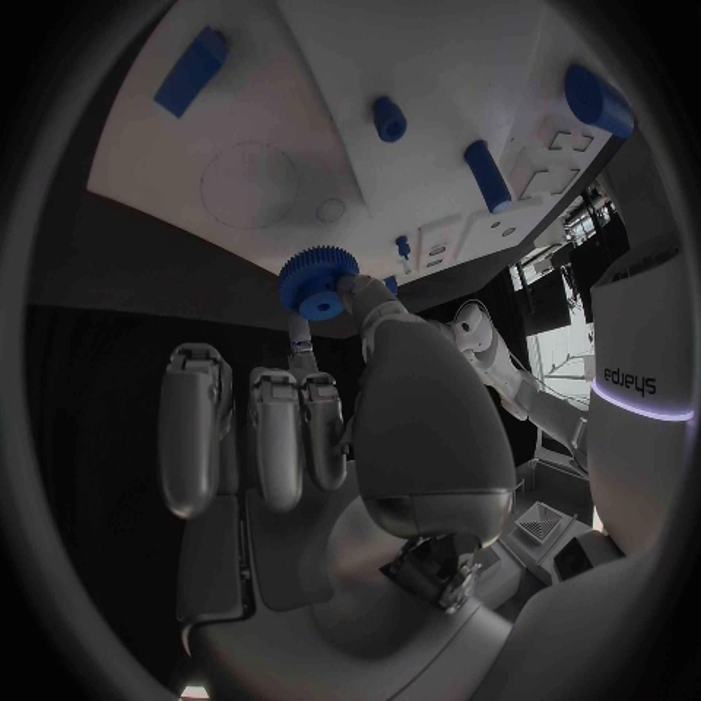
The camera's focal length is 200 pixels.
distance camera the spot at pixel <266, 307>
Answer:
around 291mm
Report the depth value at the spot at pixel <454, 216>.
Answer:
around 177mm
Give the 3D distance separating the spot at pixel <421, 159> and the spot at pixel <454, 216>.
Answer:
around 113mm
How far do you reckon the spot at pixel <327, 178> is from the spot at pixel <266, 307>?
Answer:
around 216mm
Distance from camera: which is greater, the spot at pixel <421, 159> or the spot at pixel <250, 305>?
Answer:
the spot at pixel <250, 305>
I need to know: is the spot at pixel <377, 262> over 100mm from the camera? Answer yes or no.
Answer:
yes
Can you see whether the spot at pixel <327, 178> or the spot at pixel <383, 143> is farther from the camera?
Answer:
the spot at pixel <327, 178>
